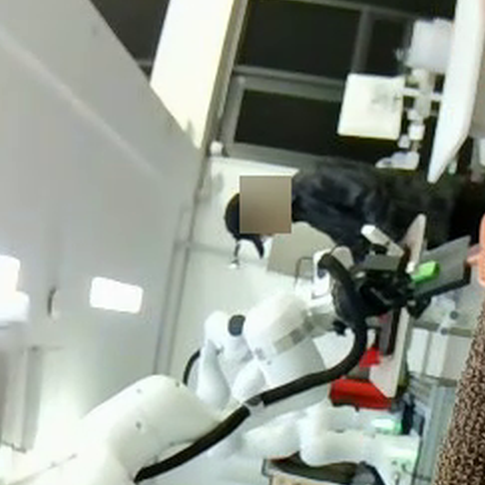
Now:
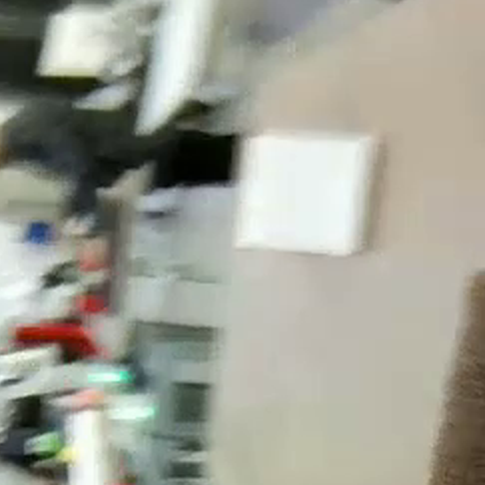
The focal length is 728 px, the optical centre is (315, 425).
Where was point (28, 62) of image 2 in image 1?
[325, 122]
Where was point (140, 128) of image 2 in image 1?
[427, 178]
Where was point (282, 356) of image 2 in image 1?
out of view
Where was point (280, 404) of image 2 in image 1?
out of view
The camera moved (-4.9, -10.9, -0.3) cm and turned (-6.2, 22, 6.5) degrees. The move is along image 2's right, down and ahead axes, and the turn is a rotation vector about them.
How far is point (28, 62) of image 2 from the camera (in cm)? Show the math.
In image 1: (325, 122)
Lens distortion: too large to triangulate
Depth by eye: about 500.1 cm
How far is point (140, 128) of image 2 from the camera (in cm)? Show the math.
In image 1: (427, 178)
Lens distortion: too large to triangulate
Depth by eye: about 213.2 cm
